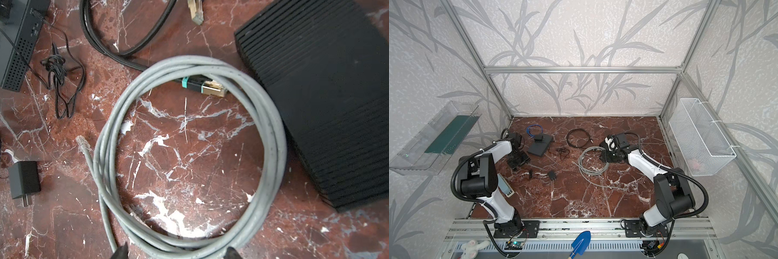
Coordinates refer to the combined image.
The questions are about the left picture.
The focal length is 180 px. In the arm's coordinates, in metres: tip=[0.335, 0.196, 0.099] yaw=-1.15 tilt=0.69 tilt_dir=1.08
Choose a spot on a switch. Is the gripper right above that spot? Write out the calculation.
Switch: at (328, 104)
Going straight down, the gripper lands at: (215, 212)
Offset right in the image ≈ 0.082 m
Offset up in the image ≈ 0.078 m
Image right, in the arm's axes = (cos(yaw), sin(yaw)) = (cos(-1.15), sin(-1.15)) = (0.408, -0.913)
Image up, in the arm's axes = (-sin(yaw), cos(yaw)) = (0.913, 0.408)
Move = offset right × image right + offset up × image up = 0.082 × (0.408, -0.913) + 0.078 × (0.913, 0.408) = (0.105, -0.043) m
Target = tip + move = (0.335, 0.196) + (0.105, -0.043) = (0.440, 0.153) m
Length of the move = √(0.105² + (-0.043)²) = 0.113 m
Lined up (within 0.02 m)? 0.113 ≥ 0.02, so no
